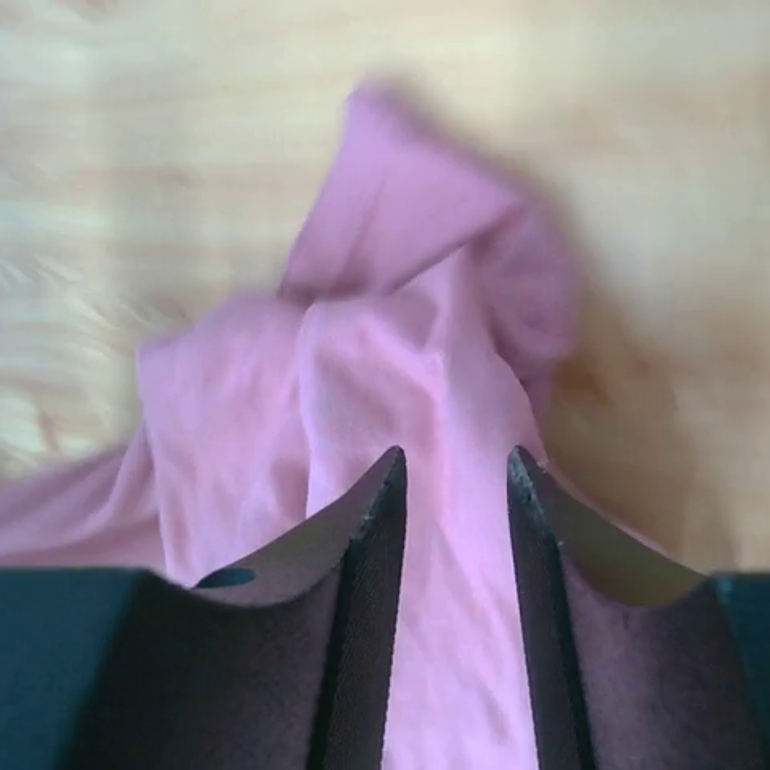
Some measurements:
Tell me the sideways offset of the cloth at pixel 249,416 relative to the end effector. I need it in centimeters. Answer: 9.1 to the left
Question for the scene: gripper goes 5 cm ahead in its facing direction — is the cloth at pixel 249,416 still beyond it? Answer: yep
